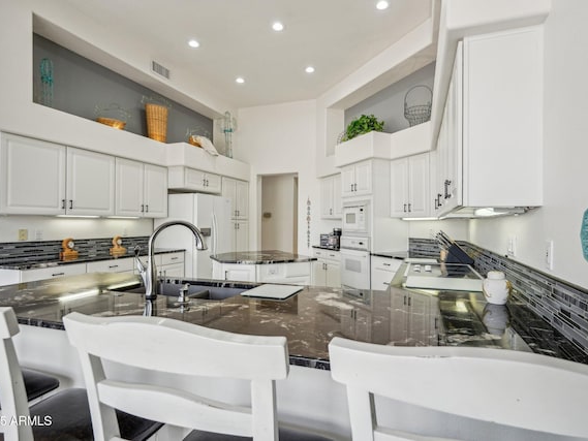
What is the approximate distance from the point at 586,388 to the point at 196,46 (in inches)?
191

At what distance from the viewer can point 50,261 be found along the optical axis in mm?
3413

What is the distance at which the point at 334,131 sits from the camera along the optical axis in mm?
5614

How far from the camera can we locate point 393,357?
1.41 feet

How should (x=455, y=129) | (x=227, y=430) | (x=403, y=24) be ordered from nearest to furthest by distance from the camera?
1. (x=227, y=430)
2. (x=455, y=129)
3. (x=403, y=24)

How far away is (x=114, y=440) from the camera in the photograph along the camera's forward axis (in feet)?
2.45

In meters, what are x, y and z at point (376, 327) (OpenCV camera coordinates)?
(0.28, 0.36, 1.04)

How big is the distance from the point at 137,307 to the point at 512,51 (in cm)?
191

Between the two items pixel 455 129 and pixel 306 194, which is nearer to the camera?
pixel 455 129

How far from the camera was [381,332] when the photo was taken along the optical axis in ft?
3.30

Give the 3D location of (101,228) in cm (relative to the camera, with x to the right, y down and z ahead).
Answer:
(-243, 11, 416)

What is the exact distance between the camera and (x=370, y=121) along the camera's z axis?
4.37 metres

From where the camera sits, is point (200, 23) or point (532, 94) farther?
point (200, 23)

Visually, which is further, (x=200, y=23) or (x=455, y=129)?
(x=200, y=23)

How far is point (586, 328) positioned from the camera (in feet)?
2.82

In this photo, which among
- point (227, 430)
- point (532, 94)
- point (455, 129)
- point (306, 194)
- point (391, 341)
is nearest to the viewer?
point (227, 430)

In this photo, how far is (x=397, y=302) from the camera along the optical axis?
4.61 ft

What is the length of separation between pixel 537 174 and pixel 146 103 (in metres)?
4.89

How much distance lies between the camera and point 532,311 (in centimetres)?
125

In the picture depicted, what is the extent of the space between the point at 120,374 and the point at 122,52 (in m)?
4.03

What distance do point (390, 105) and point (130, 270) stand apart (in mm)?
4189

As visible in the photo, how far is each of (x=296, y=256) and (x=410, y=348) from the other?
3.10 metres

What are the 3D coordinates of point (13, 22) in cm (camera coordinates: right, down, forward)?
(-244, -173, 290)
